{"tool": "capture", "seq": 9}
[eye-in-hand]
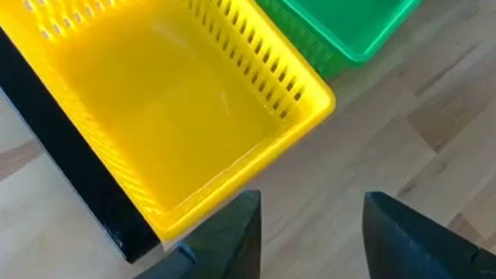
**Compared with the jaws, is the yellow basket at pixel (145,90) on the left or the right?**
left

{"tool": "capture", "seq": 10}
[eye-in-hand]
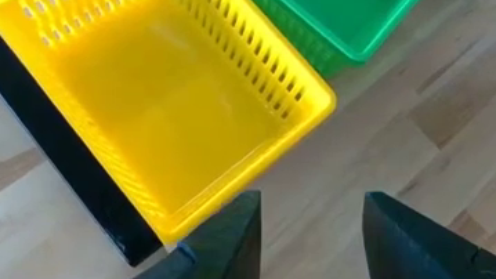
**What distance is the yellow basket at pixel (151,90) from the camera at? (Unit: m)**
0.274

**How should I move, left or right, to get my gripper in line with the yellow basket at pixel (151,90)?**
left

